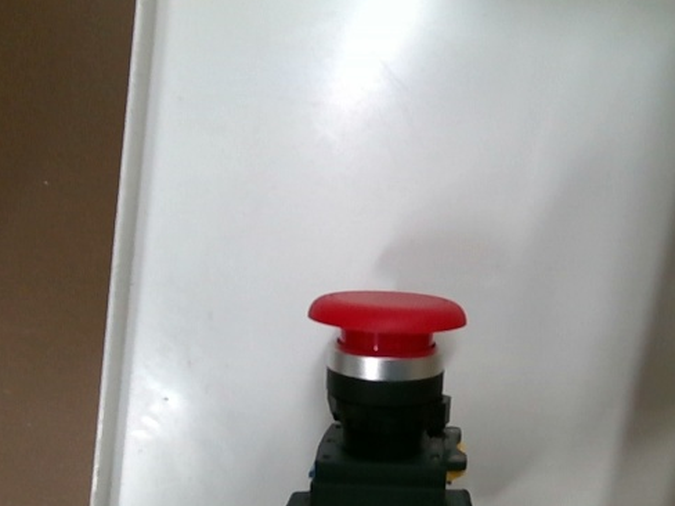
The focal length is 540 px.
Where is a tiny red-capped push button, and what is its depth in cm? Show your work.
Position in the image: (382, 322)
Opposite edges: (316, 320), (460, 327)
Size in pixels = √((460 − 316)² + (327 − 320)²) = 144 px
Physical size ≈ 3.5 cm
Depth = focal length × physical size / size in pixels = 540 × 3.5 / 144 = 13.1 cm
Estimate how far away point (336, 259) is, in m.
0.167
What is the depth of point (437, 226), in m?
0.167
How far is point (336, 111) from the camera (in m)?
0.161
